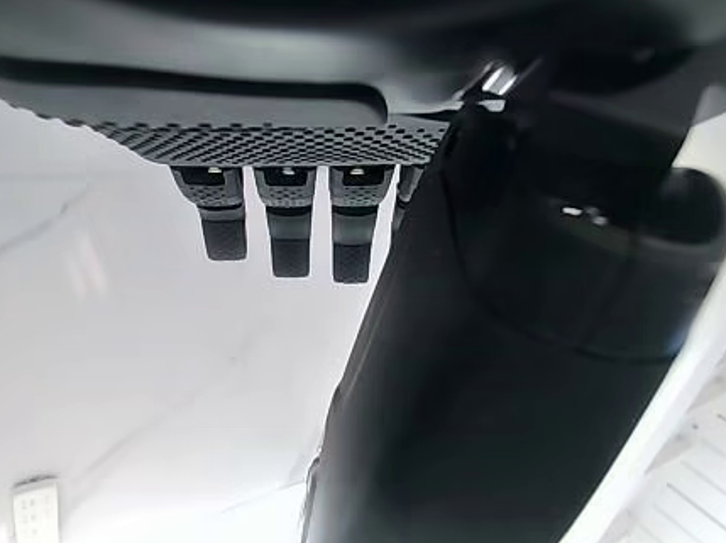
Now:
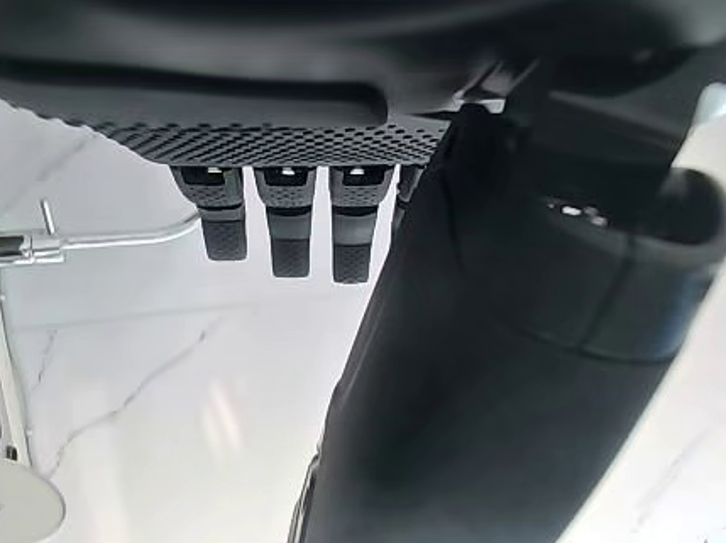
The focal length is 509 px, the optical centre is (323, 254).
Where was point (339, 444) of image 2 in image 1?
on the gripper
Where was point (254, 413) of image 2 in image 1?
[125, 291]
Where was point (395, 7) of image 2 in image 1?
on the gripper
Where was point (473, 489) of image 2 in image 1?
on the gripper
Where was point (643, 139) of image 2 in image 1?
on the gripper
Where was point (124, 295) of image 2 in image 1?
out of view
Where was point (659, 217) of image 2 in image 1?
on the gripper
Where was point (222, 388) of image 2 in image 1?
[90, 264]
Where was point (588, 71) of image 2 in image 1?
on the gripper
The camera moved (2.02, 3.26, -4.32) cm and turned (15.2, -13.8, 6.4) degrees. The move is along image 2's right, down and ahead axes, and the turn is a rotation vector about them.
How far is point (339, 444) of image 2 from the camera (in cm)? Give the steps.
Match in image 1: it moves with the camera, so can't triangulate
Depth: about 7.3 cm
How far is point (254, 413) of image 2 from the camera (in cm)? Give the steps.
Match in image 1: (125, 291)
Lens distortion: small
Corrected for the turn = (125, 291) rotated by (-15.2, 13.8, -6.4) degrees = (262, 442)
Parallax in y = 442 - 413 = 29 px
Pixels from centre = 442 - 254 = 188 px
Depth = (focal length * move down - pixels from centre * move ahead) / parallax = (509 * 3.26 - 188 * (-4.32)) / 29 = (1659.34 - (-812.16)) / 29 = 2471.5 / 29 = 85.2 cm
